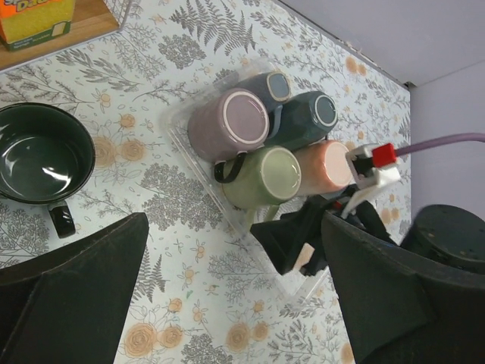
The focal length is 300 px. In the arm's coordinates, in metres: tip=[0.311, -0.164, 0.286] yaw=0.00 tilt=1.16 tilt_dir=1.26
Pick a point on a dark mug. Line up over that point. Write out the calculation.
Dark mug: at (41, 163)
Where the gripper would land: (112, 232)
Gap right in the picture ≈ -0.082 m
Gap up in the picture ≈ 0.073 m
Picture right, in the arm's axes = (cos(yaw), sin(yaw)) = (cos(0.00), sin(0.00)) = (1.000, 0.000)
Picture up, in the arm's axes = (-sin(yaw), cos(yaw)) = (0.000, 1.000)
Move = gap right × picture right + gap up × picture up = -0.082 × (1.000, 0.000) + 0.073 × (0.000, 1.000) = (-0.082, 0.073) m
Target = tip + move = (0.311, -0.164) + (-0.082, 0.073) = (0.229, -0.091) m
Distance to move = √((-0.082)² + 0.073²) = 0.110 m
Lined up to begin with (within 0.02 m)? 0.110 ≥ 0.02, so no
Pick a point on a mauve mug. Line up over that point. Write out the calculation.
Mauve mug: at (228, 125)
Where the gripper would land: (112, 232)
Gap right in the picture ≈ 0.106 m
Gap up in the picture ≈ 0.131 m
Picture right, in the arm's axes = (cos(yaw), sin(yaw)) = (cos(0.00), sin(0.00)) = (1.000, 0.000)
Picture up, in the arm's axes = (-sin(yaw), cos(yaw)) = (0.000, 1.000)
Move = gap right × picture right + gap up × picture up = 0.106 × (1.000, 0.000) + 0.131 × (0.000, 1.000) = (0.106, 0.131) m
Target = tip + move = (0.311, -0.164) + (0.106, 0.131) = (0.417, -0.033) m
Distance to move = √(0.106² + 0.131²) = 0.169 m
Lined up to begin with (within 0.02 m)? 0.169 ≥ 0.02, so no
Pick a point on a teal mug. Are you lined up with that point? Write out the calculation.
Teal mug: at (308, 120)
Where the gripper would land: (112, 232)
Gap right in the picture ≈ 0.229 m
Gap up in the picture ≈ 0.160 m
Picture right, in the arm's axes = (cos(yaw), sin(yaw)) = (cos(0.00), sin(0.00)) = (1.000, 0.000)
Picture up, in the arm's axes = (-sin(yaw), cos(yaw)) = (0.000, 1.000)
Move = gap right × picture right + gap up × picture up = 0.229 × (1.000, 0.000) + 0.160 × (0.000, 1.000) = (0.229, 0.160) m
Target = tip + move = (0.311, -0.164) + (0.229, 0.160) = (0.540, -0.004) m
Distance to move = √(0.229² + 0.160²) = 0.279 m
Lined up (within 0.02 m)? 0.279 ≥ 0.02, so no
